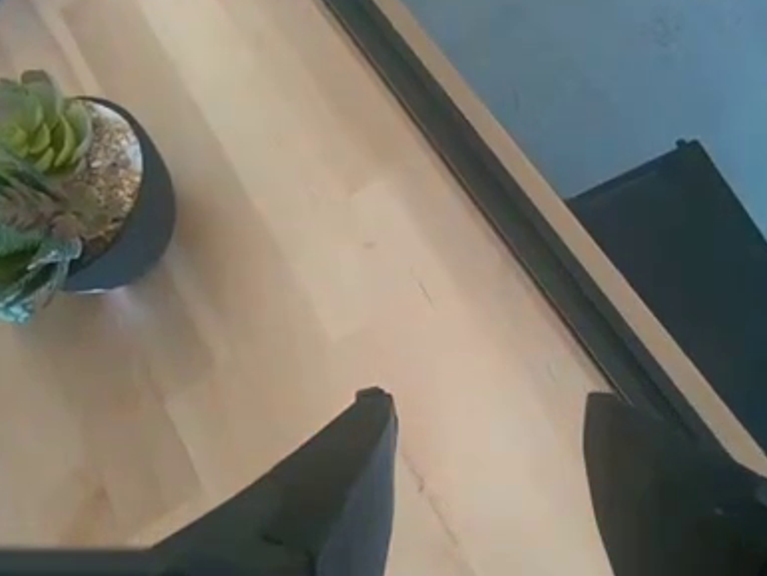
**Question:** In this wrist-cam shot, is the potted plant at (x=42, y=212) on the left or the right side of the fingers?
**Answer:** left

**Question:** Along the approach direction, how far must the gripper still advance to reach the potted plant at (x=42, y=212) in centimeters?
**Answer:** 18.2 cm

